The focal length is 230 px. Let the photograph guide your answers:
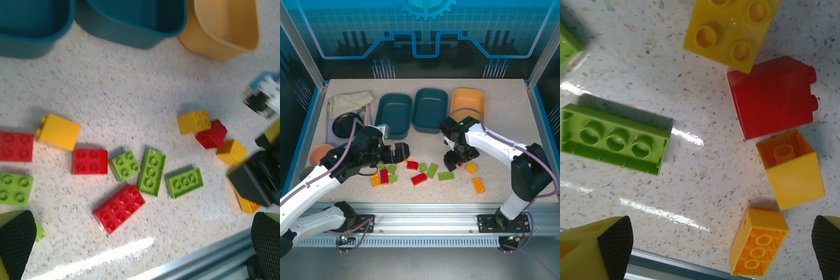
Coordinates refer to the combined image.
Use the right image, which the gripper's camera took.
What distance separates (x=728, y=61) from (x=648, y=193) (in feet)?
0.416

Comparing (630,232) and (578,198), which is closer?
(630,232)

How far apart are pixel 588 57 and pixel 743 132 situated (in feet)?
0.323

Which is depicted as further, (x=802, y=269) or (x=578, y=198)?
(x=802, y=269)

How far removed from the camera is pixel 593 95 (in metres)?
0.147

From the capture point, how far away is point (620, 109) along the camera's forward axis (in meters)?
0.151

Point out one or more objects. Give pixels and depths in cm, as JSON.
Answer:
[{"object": "speckled white tabletop", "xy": [706, 187], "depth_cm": 18.1}, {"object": "green oblong plastic brick", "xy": [616, 139], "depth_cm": 15.2}]

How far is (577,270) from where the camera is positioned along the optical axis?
0.063 m

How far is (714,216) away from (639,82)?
125 mm

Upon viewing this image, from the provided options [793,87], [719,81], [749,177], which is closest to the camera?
[793,87]

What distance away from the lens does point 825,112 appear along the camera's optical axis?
14.9 centimetres

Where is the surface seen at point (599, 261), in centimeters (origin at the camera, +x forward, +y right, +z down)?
(7.2, -3.1, 3.8)

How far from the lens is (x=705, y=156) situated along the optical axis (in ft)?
0.549

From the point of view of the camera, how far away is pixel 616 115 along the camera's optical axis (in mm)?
153

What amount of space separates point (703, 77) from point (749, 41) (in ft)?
0.164

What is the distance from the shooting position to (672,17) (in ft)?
0.411

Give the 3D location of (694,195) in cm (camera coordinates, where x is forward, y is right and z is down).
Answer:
(18.5, -0.4, 4.5)

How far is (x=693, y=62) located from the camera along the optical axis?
0.447ft
